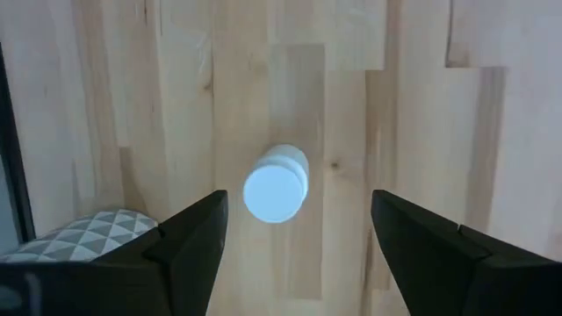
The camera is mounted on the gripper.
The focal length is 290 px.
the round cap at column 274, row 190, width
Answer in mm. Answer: 35 mm.
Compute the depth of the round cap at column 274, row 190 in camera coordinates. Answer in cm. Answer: 17 cm.
